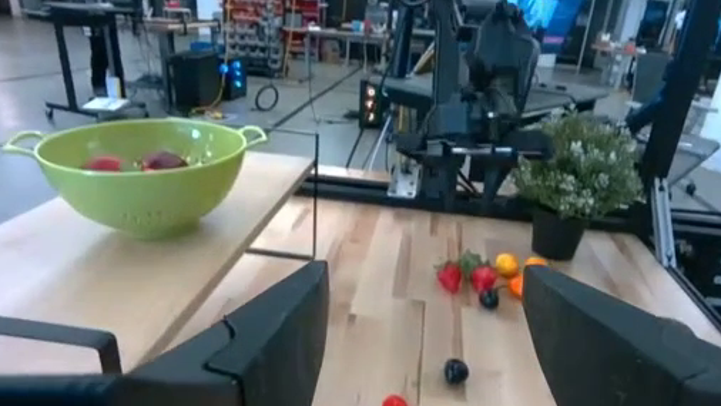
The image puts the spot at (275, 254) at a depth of twenty-five inches.
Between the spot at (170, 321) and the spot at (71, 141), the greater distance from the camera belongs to the spot at (71, 141).
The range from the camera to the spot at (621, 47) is one hundred fifty-five inches.
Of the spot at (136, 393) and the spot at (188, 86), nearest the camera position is the spot at (136, 393).
